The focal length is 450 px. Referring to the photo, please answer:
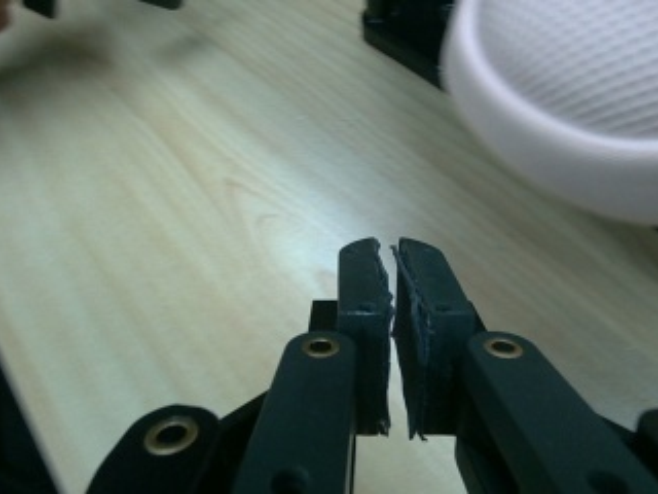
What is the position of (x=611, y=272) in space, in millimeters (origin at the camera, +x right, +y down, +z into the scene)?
(111, 10, 170)

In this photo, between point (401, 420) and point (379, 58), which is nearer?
point (401, 420)

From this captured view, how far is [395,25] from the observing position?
24.0cm

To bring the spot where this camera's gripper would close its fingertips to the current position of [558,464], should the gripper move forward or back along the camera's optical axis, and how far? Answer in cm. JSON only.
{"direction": "back", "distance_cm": 6.4}

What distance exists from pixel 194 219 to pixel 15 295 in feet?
0.298

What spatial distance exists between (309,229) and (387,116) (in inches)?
2.92

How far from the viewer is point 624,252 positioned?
17.3 cm

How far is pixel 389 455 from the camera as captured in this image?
6.11 inches

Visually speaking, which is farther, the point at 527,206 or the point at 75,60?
the point at 75,60

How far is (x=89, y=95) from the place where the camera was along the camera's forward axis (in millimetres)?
275

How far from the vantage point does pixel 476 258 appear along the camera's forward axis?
0.601ft

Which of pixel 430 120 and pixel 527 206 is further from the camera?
pixel 430 120

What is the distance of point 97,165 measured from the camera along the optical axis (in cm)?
24.7

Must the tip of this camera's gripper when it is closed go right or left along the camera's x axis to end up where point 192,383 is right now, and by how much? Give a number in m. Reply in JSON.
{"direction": "left", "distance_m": 0.068}

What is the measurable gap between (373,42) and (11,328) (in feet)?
0.760

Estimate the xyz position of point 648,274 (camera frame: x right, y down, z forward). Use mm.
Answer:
(124, 11, 167)

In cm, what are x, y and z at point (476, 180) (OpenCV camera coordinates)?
(6.7, -3.0, 20.1)

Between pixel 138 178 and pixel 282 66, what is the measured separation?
0.101 metres

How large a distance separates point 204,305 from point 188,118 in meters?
0.115

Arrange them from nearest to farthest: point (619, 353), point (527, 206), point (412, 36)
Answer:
point (619, 353) < point (527, 206) < point (412, 36)

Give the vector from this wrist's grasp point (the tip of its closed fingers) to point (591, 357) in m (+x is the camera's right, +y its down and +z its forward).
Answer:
(0.082, 0.032, 0.046)

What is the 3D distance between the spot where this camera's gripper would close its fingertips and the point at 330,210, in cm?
9.9

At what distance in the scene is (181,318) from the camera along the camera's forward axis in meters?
0.195

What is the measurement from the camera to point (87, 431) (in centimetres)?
17.9

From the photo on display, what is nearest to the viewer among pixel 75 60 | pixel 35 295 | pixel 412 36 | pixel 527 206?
pixel 527 206

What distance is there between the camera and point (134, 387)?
0.603 ft

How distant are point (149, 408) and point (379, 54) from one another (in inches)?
8.29
